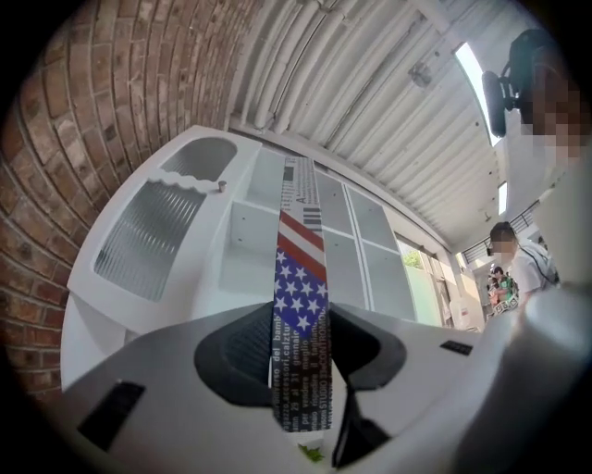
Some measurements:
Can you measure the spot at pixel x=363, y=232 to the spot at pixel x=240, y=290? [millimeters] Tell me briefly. That's roughly 700 millimeters.
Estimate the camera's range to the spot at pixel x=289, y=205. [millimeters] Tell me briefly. Close to 129 millimeters.
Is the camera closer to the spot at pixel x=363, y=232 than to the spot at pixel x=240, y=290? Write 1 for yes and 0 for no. 0
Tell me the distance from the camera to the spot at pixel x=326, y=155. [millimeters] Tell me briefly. About 1293 millimeters from the camera.
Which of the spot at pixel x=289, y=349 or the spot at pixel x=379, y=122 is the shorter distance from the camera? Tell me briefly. That would be the spot at pixel x=289, y=349.
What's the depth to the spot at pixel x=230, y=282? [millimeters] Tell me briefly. Around 439 millimeters.
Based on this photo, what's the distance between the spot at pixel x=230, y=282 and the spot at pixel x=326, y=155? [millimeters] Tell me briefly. That's roughly 1400 millimeters.
